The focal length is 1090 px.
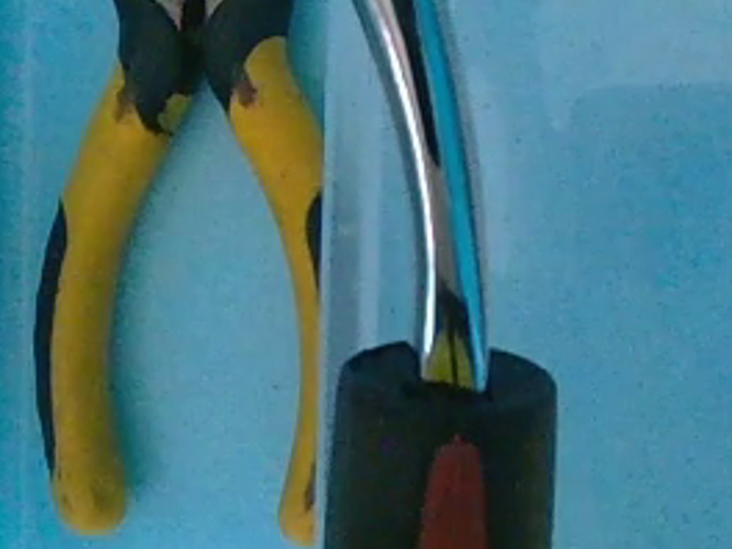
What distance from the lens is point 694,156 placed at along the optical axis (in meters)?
0.177

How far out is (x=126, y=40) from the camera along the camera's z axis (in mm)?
186

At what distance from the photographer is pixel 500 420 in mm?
73

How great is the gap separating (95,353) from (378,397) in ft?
0.423

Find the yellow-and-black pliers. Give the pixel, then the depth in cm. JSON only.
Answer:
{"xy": [103, 223], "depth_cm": 19.0}

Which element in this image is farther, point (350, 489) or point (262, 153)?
point (262, 153)

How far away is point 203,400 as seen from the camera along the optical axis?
19.8cm

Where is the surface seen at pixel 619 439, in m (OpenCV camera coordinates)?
(0.043, 0.028, 0.183)

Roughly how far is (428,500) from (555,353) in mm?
116

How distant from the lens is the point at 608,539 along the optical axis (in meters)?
0.185

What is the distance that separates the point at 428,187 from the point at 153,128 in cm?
12.1

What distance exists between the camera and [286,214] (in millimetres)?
184

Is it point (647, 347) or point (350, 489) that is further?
point (647, 347)

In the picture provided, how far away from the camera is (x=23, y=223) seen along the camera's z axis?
0.660 ft

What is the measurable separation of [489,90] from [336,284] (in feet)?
0.138

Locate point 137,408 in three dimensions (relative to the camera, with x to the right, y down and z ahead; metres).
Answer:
(-0.041, 0.024, 0.201)

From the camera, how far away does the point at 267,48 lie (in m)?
0.183
